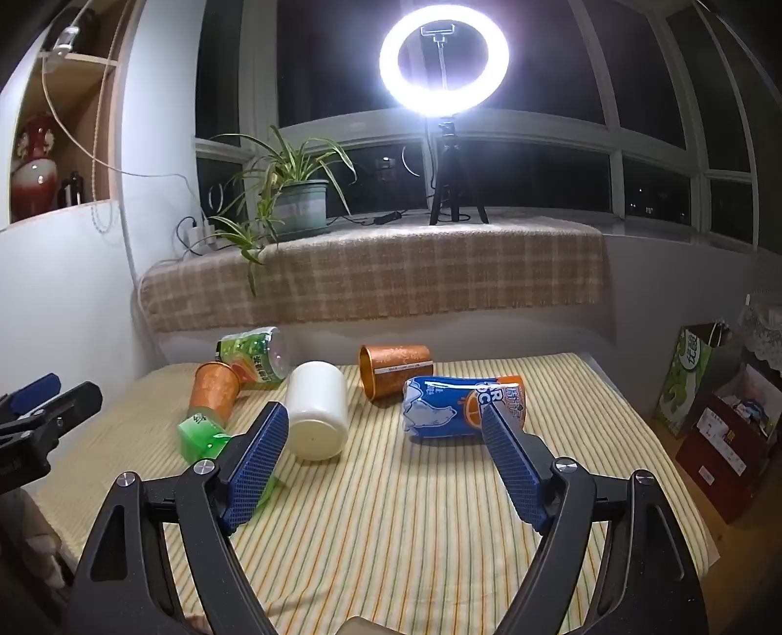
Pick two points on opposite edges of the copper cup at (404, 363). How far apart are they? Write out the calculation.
True span ≈ 9.6 cm
Edges: (360, 375), (431, 357)
Span in pixels = √((431 - 360)² + (375 - 357)²) = 73 px
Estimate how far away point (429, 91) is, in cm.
42.6
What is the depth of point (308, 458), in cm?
27.6
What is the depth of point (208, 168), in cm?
77.1
